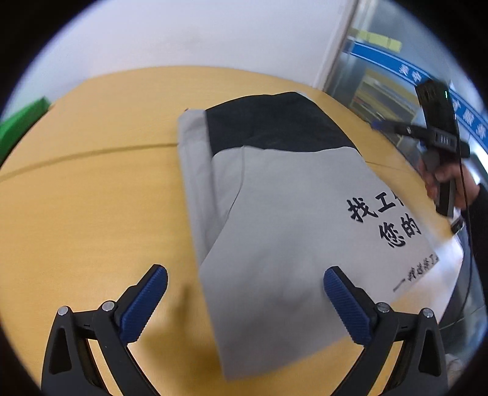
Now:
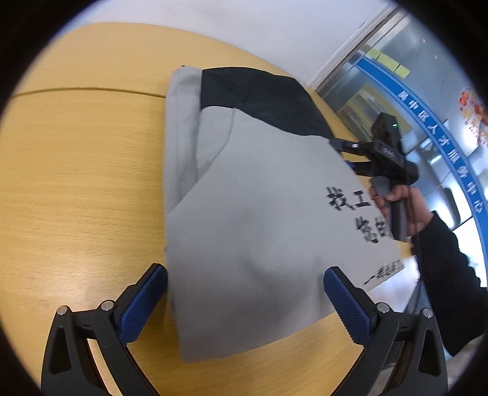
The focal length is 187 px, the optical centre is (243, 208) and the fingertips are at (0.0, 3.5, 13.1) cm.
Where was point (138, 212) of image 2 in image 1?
[174, 263]
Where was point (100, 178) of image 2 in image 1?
[134, 238]
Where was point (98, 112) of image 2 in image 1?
[118, 174]
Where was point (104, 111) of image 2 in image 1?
[123, 171]
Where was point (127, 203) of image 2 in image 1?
[163, 256]
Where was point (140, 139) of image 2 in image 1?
[162, 193]
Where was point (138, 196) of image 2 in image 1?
[172, 248]
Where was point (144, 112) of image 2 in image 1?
[160, 165]
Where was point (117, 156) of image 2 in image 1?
[145, 215]
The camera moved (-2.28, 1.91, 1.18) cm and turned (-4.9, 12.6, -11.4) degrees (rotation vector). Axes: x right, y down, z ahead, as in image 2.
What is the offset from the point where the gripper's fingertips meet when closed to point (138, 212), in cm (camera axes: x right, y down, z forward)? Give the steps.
In image 1: (174, 263)
Lens distortion: too large to triangulate
Estimated depth ≈ 14.5 cm
Right of the camera ≈ -9.1 cm
Down from the camera ≈ 0.4 cm
From the fingertips = (right, down, depth) − fingertips = (-9.1, 0.4, 14.5) − (0.0, 3.5, 13.1) = (-9.1, -3.1, 1.4) cm
Between the fingers? no
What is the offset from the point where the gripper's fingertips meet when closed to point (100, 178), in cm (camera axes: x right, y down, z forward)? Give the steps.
In image 1: (134, 238)
Lens distortion: too large to triangulate
Estimated depth ≈ 13.8 cm
Right of the camera ≈ -13.6 cm
Down from the camera ≈ -2.8 cm
From the fingertips = (right, down, depth) − fingertips = (-13.6, -2.8, 13.8) − (0.0, 3.5, 13.1) = (-13.6, -6.3, 0.7) cm
Between the fingers? no
